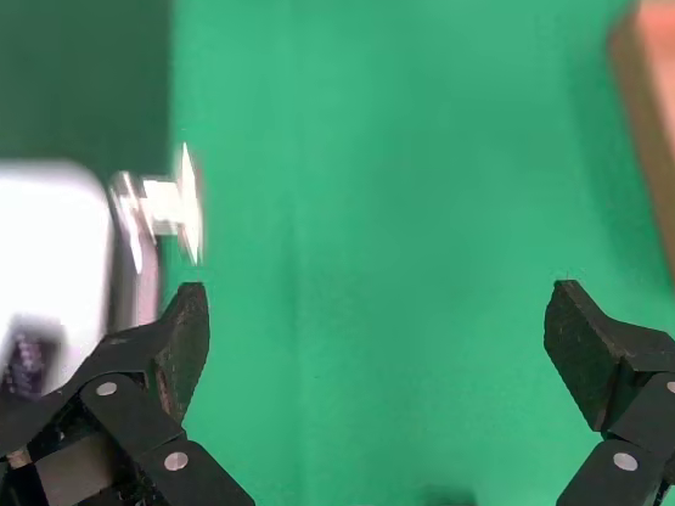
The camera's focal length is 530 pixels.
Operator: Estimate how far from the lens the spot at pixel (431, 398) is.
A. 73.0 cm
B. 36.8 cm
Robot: B
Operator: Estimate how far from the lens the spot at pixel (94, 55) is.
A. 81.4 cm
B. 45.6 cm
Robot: B
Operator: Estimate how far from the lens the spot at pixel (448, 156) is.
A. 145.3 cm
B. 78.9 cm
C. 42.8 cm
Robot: C
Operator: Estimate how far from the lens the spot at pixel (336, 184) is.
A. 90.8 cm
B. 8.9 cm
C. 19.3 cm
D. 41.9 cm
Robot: D
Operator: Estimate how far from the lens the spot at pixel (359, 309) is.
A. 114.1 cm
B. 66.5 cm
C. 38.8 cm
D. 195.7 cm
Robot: C
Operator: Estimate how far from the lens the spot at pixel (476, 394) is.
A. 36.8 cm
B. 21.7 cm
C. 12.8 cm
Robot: A
